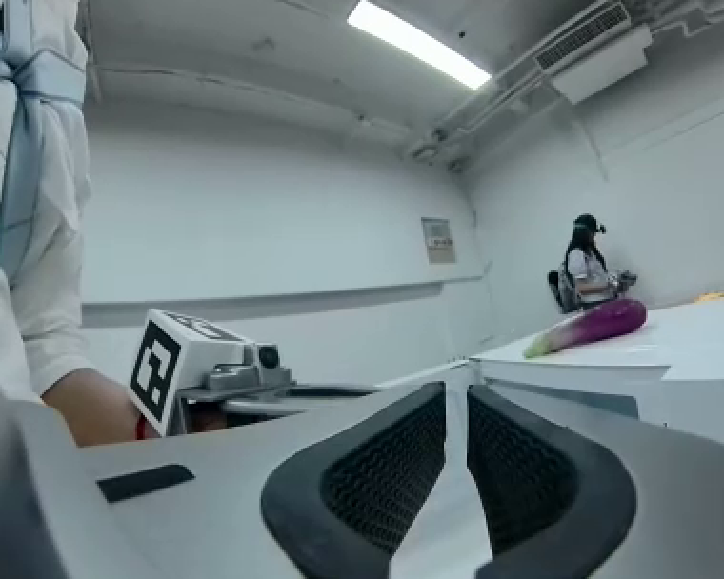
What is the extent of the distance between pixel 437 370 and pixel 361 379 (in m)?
2.436

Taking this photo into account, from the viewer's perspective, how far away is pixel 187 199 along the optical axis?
233.0 cm

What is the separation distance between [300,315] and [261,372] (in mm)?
2482

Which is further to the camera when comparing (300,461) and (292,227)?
(292,227)

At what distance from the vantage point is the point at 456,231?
11.868 feet

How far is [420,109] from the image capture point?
9.459 ft

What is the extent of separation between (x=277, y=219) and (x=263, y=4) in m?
1.805

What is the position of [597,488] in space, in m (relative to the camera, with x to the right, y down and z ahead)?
(0.041, 0.042, 0.039)

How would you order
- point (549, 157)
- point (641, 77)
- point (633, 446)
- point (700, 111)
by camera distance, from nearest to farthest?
point (633, 446), point (700, 111), point (641, 77), point (549, 157)

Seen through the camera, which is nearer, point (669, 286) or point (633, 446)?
point (633, 446)

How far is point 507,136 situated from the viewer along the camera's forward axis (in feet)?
9.851

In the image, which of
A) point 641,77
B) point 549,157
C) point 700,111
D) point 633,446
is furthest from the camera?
point 549,157

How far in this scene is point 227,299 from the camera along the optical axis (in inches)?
95.09

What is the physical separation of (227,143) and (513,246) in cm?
335.2

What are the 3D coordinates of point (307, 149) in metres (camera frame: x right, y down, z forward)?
(-0.625, -1.421, 2.860)

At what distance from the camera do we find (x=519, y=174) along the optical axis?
294.0cm

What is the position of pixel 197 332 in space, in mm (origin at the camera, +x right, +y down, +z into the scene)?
(-113, 31, 199)

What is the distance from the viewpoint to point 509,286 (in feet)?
11.016

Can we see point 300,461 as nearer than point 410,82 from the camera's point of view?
Yes

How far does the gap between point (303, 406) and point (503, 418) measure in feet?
0.376

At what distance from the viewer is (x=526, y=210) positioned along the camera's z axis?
2.934 m

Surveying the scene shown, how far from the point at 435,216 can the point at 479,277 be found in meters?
1.039

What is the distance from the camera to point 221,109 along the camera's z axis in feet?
8.239
